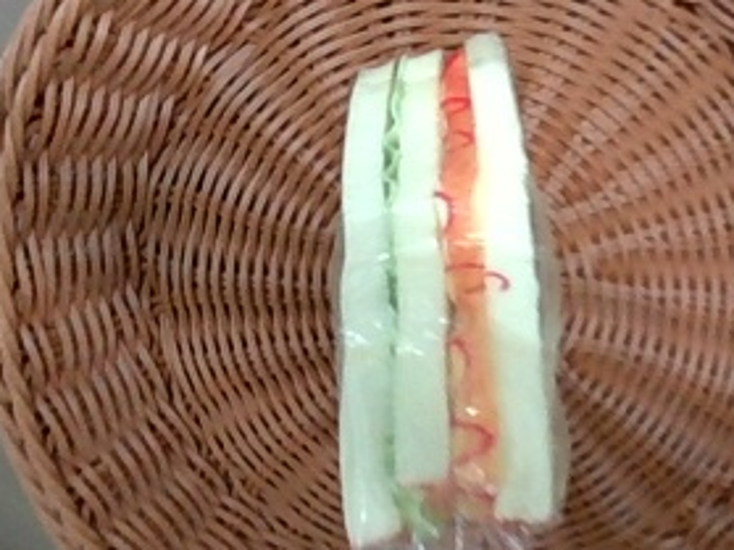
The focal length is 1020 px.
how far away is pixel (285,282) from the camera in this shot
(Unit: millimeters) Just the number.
341
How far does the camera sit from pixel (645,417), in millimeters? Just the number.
326
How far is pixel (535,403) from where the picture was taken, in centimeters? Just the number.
23.4
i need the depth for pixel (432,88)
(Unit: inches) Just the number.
11.3
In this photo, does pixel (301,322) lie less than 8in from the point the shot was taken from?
no
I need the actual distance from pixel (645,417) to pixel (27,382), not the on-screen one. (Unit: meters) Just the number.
0.194
